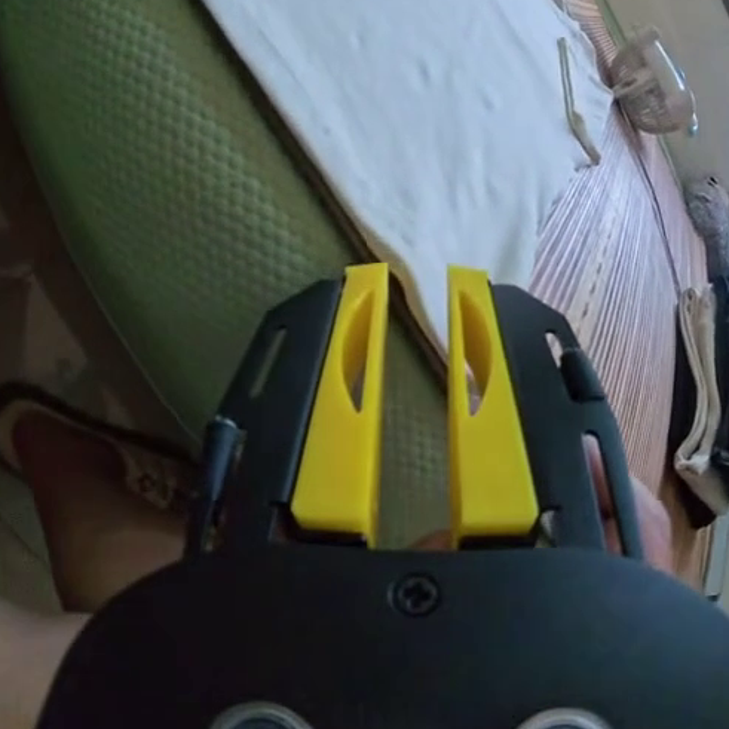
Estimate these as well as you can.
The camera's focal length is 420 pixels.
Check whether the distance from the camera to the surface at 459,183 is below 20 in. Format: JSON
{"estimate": true}
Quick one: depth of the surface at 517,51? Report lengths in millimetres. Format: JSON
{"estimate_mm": 473}
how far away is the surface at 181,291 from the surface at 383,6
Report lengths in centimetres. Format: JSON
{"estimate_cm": 33.4}
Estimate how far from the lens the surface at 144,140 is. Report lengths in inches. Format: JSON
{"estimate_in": 9.4}
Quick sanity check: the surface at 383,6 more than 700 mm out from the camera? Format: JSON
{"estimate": false}
